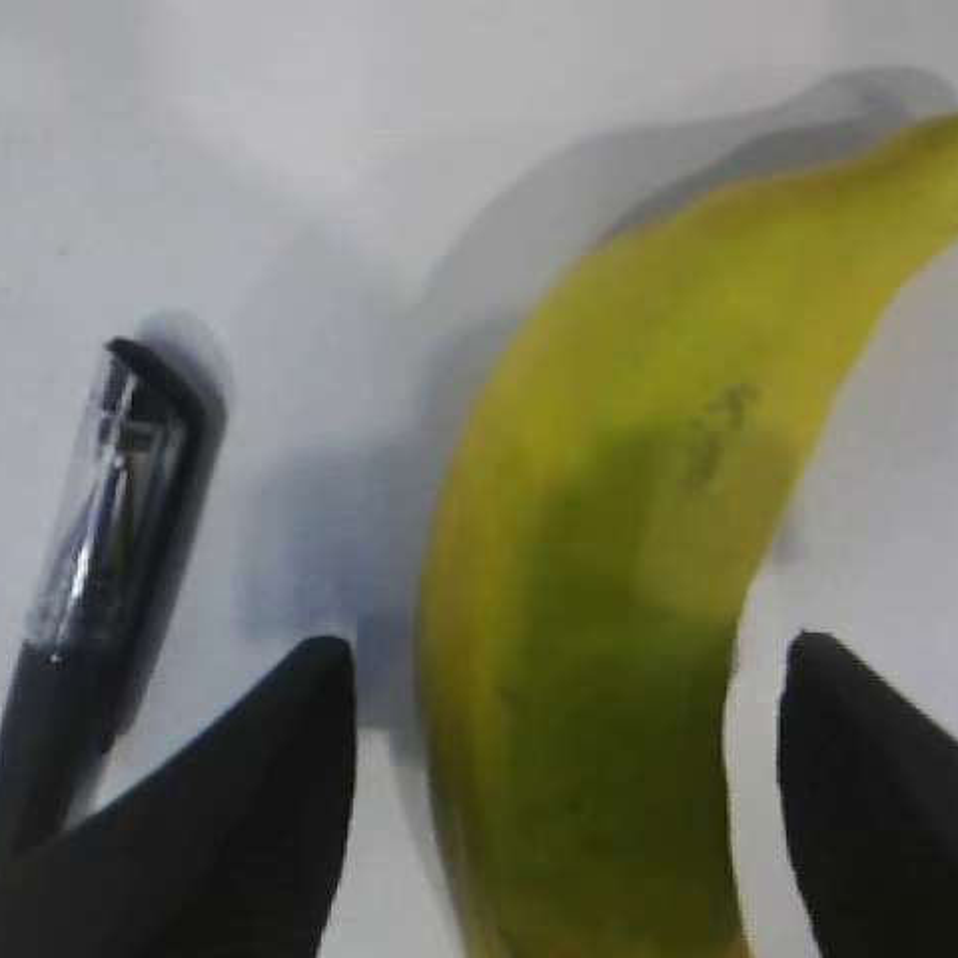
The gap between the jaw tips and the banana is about 4.2 centimeters.
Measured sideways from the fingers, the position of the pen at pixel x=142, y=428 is 5.0 centimeters left.
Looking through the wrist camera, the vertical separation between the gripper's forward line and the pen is 3.3 centimeters up.
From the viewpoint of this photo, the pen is 11.6 centimeters away.
